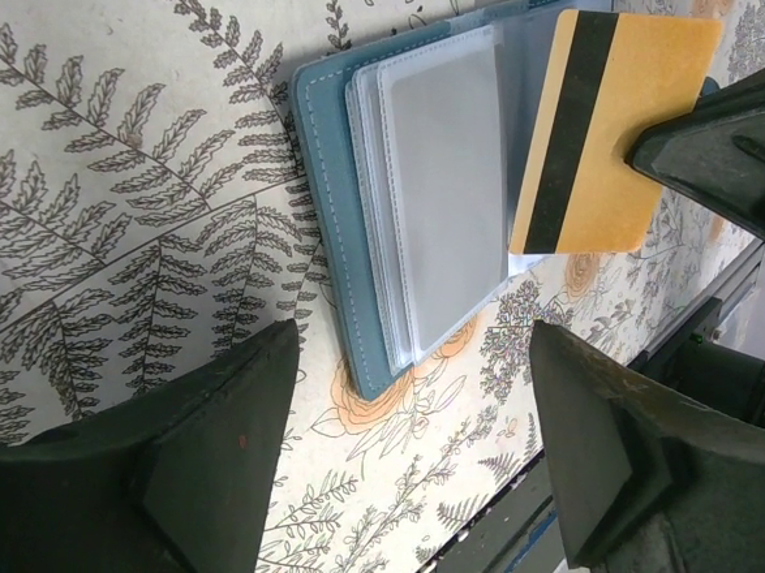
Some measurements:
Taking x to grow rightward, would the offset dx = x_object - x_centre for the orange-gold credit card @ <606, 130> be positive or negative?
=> Positive
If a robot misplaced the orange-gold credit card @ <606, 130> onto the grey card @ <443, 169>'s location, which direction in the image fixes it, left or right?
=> Right
